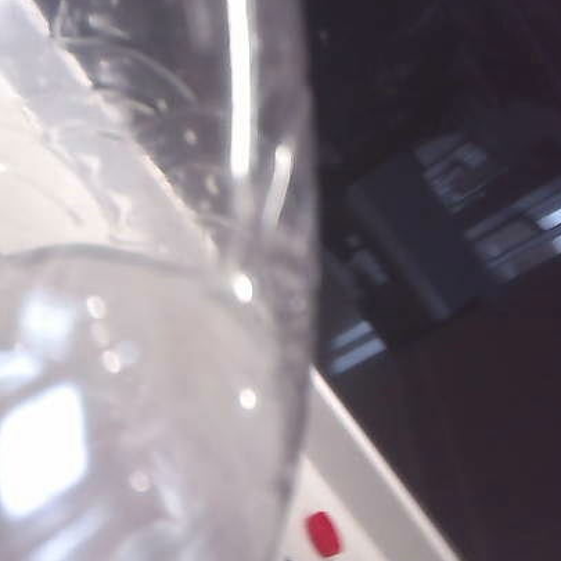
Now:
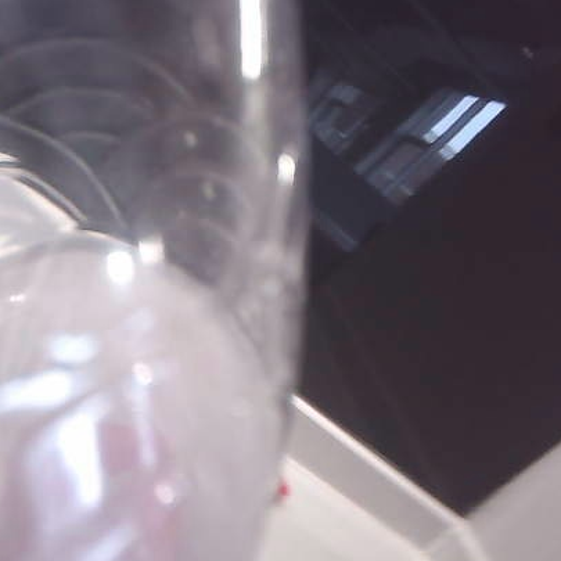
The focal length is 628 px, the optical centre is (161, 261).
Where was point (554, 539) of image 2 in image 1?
out of view
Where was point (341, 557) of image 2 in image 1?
out of view
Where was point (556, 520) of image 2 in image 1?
out of view
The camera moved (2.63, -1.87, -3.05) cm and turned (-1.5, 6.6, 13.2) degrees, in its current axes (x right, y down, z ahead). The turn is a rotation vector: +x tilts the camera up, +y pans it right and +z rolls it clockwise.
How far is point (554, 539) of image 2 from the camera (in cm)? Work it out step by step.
In image 1: out of view, so can't triangulate
Depth ≈ 60.2 cm
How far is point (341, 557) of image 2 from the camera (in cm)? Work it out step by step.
In image 1: out of view, so can't triangulate
Depth ≈ 57.3 cm
